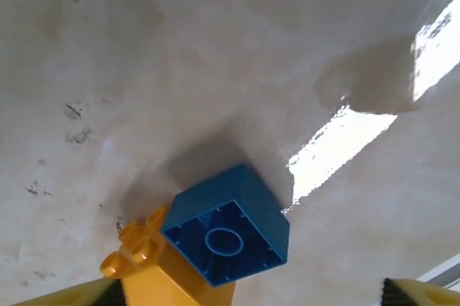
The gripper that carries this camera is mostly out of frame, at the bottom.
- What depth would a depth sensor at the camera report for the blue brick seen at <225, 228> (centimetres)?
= 12.9
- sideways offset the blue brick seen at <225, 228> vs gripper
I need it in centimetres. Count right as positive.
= -0.9
